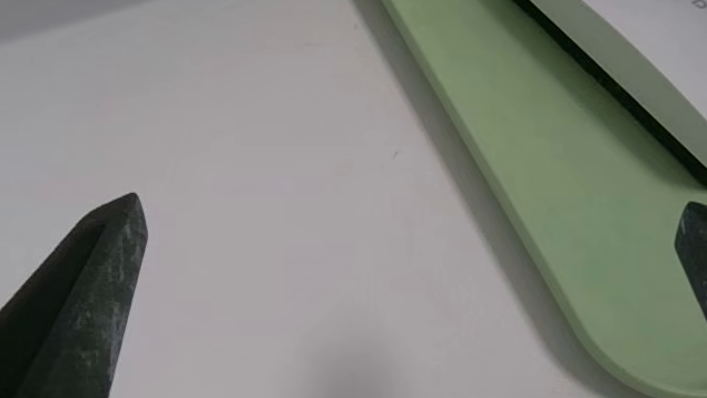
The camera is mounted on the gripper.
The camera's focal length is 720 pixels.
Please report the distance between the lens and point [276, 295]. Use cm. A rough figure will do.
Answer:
Approximately 23 cm
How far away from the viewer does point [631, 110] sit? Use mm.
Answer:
Approximately 262 mm
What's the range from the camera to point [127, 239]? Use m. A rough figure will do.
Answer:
Approximately 0.11 m
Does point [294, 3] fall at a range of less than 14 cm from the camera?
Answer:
No
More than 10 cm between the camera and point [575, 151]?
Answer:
Yes
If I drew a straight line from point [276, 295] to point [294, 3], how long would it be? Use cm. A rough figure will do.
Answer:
Approximately 13 cm
